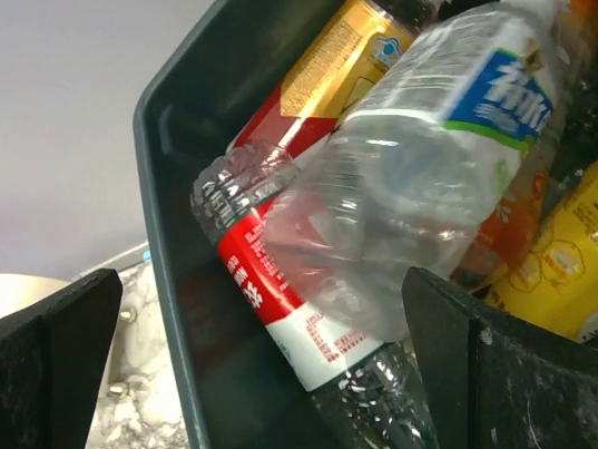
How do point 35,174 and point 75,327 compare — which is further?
point 35,174

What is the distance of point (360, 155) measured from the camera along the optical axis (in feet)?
0.63

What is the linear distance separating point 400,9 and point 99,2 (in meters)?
0.28

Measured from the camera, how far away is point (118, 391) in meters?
0.81

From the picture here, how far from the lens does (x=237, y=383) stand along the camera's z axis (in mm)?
220

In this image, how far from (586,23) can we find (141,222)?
0.71 m

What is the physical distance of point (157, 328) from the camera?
0.80 metres

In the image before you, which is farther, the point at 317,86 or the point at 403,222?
the point at 317,86

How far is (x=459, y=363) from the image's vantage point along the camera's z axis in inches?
4.15

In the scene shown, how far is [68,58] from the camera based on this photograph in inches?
17.94

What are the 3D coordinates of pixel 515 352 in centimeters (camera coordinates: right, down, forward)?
(3.6, 2.1, 8.2)

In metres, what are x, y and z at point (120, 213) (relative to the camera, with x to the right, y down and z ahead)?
(-0.292, -0.018, 0.777)

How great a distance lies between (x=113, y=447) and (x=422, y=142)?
2.633 ft

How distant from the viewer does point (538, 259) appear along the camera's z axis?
244mm

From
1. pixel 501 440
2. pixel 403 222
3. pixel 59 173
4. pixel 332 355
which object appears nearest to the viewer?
pixel 501 440

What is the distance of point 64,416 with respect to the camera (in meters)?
0.11

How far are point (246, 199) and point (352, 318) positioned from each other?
0.279 ft

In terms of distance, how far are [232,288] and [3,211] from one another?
0.65 m

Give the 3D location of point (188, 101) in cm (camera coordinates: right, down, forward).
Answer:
(-7.3, -8.1, 31.5)

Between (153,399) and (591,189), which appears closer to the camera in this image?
(591,189)

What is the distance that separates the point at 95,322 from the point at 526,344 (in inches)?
4.07

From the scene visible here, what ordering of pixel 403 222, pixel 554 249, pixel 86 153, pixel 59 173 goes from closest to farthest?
pixel 403 222 → pixel 554 249 → pixel 86 153 → pixel 59 173

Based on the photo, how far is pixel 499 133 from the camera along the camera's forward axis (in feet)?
0.61
